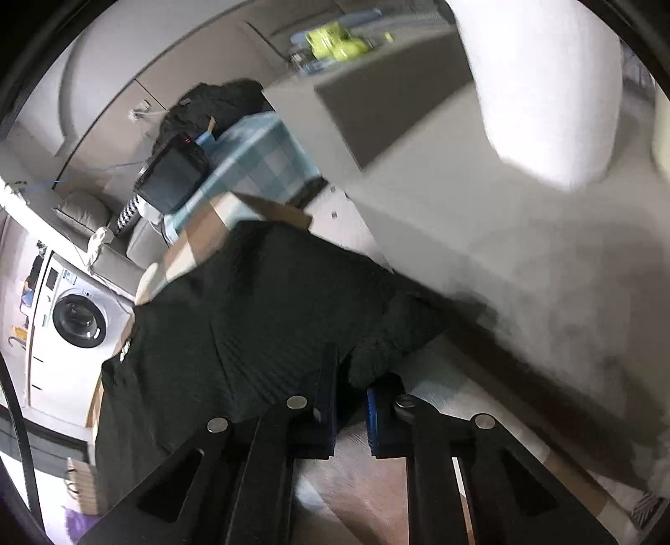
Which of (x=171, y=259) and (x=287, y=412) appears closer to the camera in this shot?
(x=287, y=412)

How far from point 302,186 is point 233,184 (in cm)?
27.7

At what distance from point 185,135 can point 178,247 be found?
2.095 ft

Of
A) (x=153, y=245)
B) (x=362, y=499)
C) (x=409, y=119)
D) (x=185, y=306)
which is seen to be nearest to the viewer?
(x=362, y=499)

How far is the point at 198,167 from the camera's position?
72.3cm

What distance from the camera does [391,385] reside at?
0.302 feet

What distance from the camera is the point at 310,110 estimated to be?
41.4cm

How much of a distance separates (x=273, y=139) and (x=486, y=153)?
32.51 inches

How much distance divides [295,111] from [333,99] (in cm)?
18.3

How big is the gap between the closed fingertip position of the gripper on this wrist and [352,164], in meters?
0.47

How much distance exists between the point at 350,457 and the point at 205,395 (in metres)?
0.13

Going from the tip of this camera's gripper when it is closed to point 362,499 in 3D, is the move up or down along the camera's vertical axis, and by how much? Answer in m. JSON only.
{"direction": "down", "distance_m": 0.089}

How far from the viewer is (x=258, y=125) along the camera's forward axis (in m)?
0.80

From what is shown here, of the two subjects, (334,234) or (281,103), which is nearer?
(281,103)

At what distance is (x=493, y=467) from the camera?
0.05 m

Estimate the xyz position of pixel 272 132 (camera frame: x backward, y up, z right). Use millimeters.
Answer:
(-725, 529, -243)

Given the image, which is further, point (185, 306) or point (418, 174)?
point (185, 306)

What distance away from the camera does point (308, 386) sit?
89 millimetres

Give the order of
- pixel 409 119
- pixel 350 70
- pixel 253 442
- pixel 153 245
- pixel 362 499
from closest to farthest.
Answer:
1. pixel 253 442
2. pixel 362 499
3. pixel 350 70
4. pixel 409 119
5. pixel 153 245

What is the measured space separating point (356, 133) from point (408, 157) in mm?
351

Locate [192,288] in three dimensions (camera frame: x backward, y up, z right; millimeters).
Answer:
(-246, 0, -166)

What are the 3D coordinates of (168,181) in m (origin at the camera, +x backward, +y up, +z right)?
(-0.673, 0.369, -0.604)

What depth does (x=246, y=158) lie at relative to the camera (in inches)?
28.78

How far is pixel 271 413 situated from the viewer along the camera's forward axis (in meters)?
0.07

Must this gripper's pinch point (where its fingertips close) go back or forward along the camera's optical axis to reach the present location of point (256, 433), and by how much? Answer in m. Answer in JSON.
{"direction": "back", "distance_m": 0.066}

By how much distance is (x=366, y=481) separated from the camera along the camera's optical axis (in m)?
0.12

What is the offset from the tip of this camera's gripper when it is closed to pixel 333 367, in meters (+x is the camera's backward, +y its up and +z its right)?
(0.030, 0.005, -0.005)
